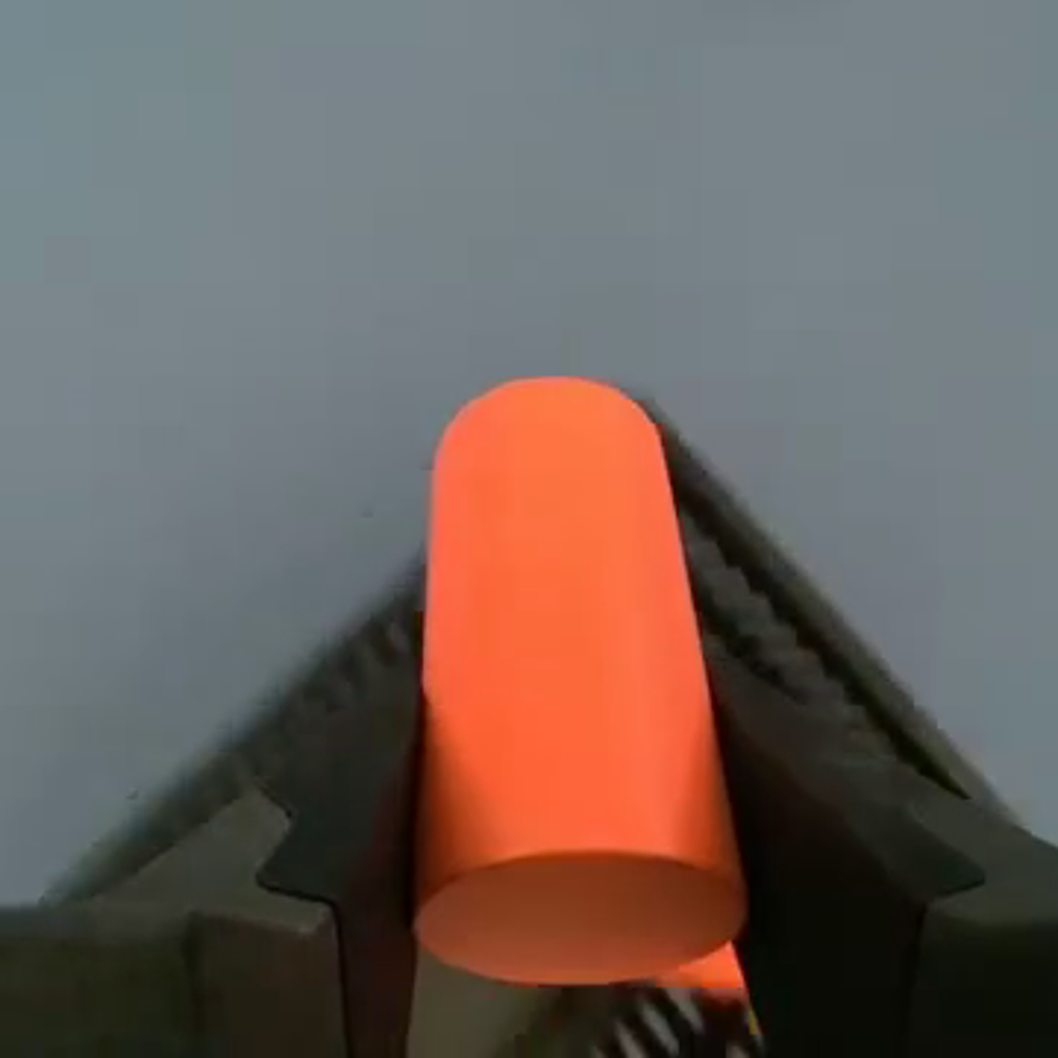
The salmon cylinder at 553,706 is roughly 2.8 cm across.
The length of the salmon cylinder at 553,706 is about 6.6 cm.
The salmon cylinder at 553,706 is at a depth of 8.6 cm.
